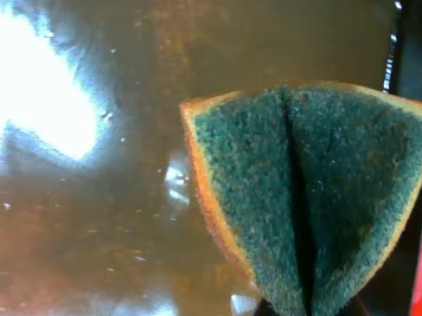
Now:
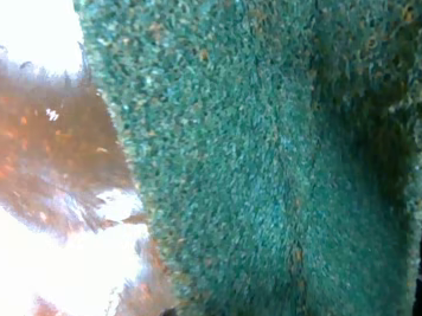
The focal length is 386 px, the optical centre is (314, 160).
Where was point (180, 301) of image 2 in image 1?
moved
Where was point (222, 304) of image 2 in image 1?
moved
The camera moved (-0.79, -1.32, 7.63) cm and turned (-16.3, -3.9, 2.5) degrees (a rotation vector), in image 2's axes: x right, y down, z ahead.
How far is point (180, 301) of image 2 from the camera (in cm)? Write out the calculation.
Match in image 1: it moved, so can't triangulate
Depth by eye ≈ 6.9 cm
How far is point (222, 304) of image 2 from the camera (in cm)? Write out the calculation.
Match in image 1: it moved, so can't triangulate
Depth by eye ≈ 7.4 cm
